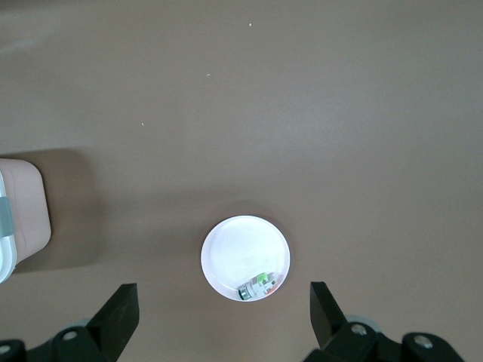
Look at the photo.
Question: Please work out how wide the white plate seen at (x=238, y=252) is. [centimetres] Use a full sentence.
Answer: Side to side, the width of the white plate seen at (x=238, y=252) is about 19 centimeters.

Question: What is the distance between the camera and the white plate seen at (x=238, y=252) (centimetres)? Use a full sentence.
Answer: The picture puts the white plate seen at (x=238, y=252) at a depth of 61 centimeters.

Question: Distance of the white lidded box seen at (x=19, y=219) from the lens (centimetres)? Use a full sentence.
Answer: In camera coordinates, the white lidded box seen at (x=19, y=219) has a depth of 51 centimeters.

